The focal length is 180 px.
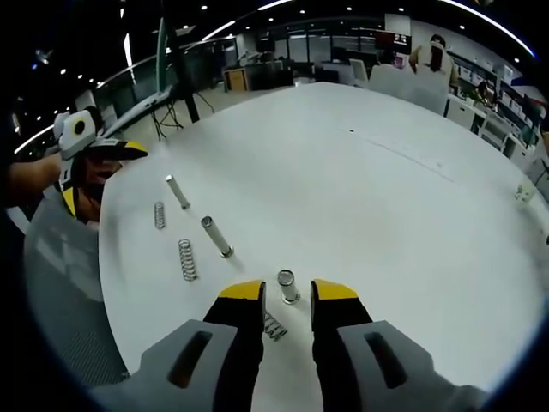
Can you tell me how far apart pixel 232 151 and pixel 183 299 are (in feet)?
0.967

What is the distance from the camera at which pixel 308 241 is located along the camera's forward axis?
19.8cm

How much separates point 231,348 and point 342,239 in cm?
17.1

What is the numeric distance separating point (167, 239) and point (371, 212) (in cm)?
27.8

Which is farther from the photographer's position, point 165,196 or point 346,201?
point 165,196

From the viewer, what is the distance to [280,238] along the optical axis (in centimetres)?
20.5

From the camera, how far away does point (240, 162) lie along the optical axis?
1.069 feet

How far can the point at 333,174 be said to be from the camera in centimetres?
27.5

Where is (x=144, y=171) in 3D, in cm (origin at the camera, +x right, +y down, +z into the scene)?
(-35.6, -8.5, 37.2)

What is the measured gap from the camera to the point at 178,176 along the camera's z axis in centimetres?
32.3

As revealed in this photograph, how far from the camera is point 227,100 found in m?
3.600

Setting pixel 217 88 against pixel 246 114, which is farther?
pixel 217 88

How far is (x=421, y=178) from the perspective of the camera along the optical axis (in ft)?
0.827

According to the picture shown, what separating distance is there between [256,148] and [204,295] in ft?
0.955

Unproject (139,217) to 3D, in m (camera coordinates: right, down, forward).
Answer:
(-0.253, 0.025, 0.252)

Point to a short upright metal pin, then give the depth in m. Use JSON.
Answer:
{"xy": [287, 286], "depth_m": 0.115}

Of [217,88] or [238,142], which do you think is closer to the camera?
[238,142]

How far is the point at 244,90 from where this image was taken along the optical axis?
4139mm
